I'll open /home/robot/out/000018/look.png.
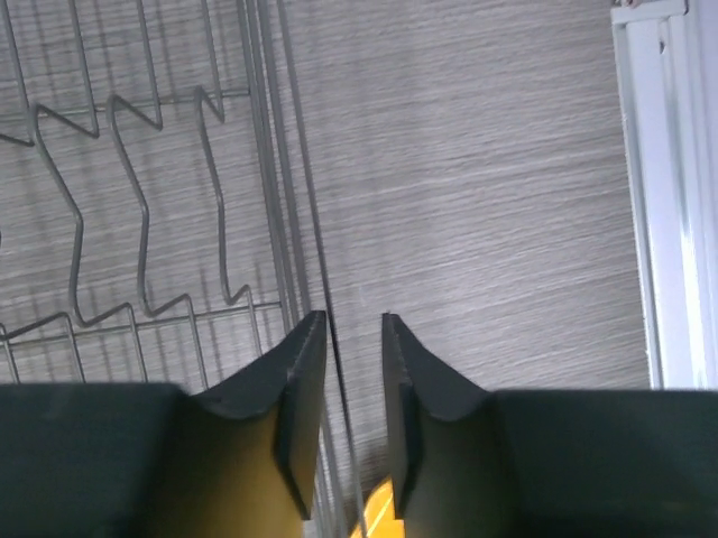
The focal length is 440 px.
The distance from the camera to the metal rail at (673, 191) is 0.302 m.
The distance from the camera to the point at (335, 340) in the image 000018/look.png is 0.260 m.
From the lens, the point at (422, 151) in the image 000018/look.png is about 0.255 m away.
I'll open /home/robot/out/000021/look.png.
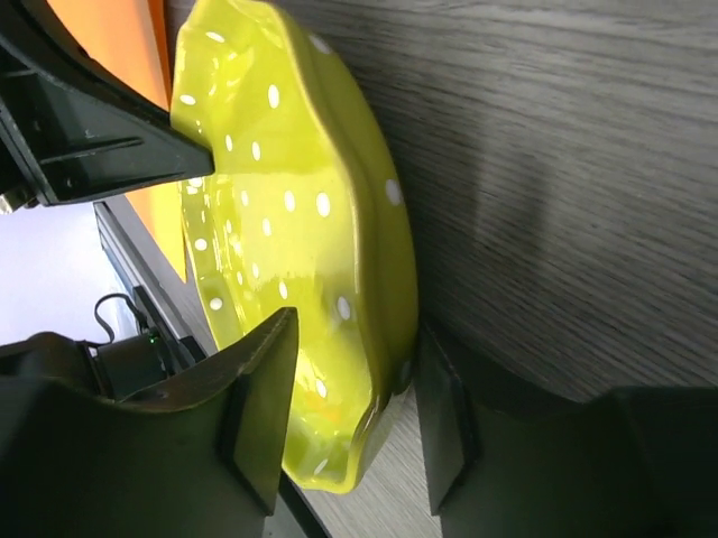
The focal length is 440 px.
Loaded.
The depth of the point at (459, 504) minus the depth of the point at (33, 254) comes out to -0.542 m.
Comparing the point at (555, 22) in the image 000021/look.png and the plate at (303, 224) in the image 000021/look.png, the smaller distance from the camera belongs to the point at (555, 22) in the image 000021/look.png.
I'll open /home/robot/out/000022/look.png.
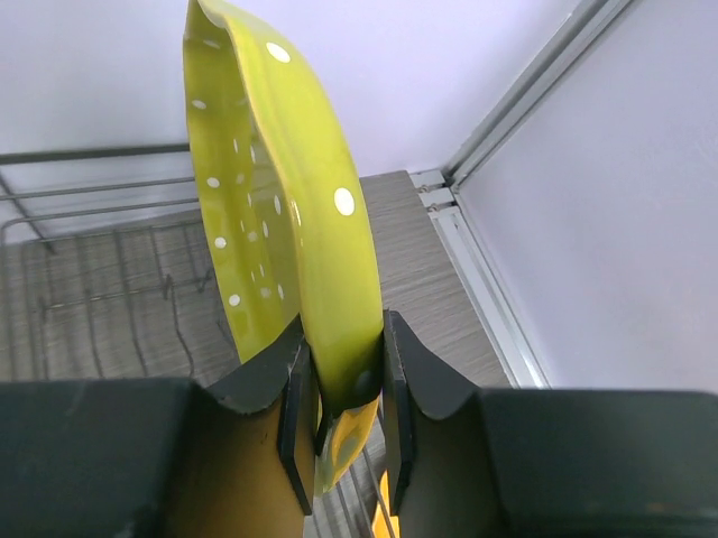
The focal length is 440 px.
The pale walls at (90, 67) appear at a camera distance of 0.263 m.
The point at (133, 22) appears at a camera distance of 0.250 m.
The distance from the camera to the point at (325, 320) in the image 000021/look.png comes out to 0.174 m.
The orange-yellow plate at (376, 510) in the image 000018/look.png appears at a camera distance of 0.259 m.
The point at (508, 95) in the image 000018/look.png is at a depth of 0.258 m.
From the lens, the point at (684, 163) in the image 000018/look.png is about 0.301 m away.
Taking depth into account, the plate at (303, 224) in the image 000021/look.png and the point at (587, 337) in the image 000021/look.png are 0.108 m apart.
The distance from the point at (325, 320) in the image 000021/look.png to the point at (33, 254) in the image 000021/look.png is 0.641 m.
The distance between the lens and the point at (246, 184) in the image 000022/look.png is 0.224 m.
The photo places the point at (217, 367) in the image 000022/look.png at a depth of 0.403 m.
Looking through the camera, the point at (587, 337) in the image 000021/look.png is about 0.107 m away.
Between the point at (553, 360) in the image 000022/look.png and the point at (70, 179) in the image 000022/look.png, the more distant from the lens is the point at (553, 360) in the image 000022/look.png.
